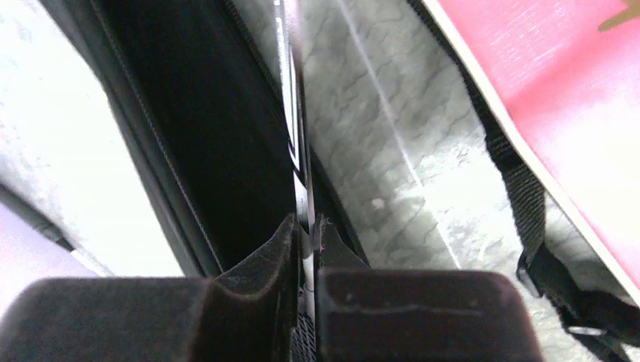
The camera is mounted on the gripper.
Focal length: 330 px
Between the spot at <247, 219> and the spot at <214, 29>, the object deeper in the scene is the spot at <247, 219>.
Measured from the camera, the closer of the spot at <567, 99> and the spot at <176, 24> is the spot at <567, 99>.
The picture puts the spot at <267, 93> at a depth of 16.9 centimetres.
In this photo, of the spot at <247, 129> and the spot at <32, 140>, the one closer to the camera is the spot at <247, 129>.
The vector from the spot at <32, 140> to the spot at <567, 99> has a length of 50.2 centimetres.
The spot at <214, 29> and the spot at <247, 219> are 12.0 centimetres apart.
